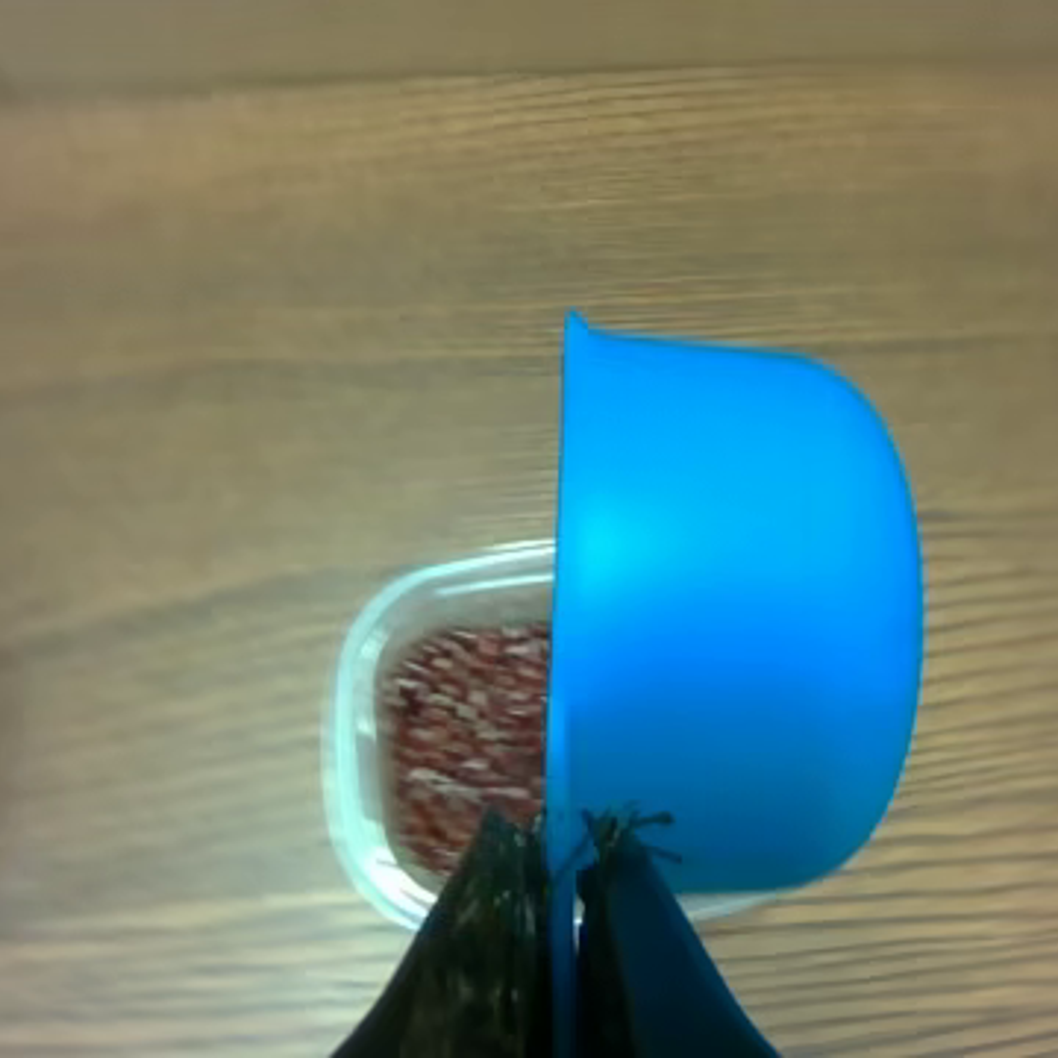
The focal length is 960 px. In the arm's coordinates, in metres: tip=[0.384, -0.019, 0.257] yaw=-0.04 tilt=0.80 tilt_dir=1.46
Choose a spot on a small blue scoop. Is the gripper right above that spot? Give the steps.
Small blue scoop: at (736, 677)
Spot straight below the gripper: (522, 884)
Gap right in the picture ≈ 0.017 m
Gap up in the picture ≈ 0.021 m
Picture right, in the arm's axes = (cos(yaw), sin(yaw)) = (cos(-0.04), sin(-0.04)) = (0.999, -0.040)
Picture up, in the arm's axes = (-sin(yaw), cos(yaw)) = (0.040, 0.999)
Move = gap right × picture right + gap up × picture up = 0.017 × (0.999, -0.040) + 0.021 × (0.040, 0.999) = (0.018, 0.020) m
Target = tip + move = (0.384, -0.019) + (0.018, 0.020) = (0.402, 0.001) m
Length of the move = √(0.018² + 0.020²) = 0.027 m
Lined up (within 0.02 m)? 0.027 ≥ 0.02, so no
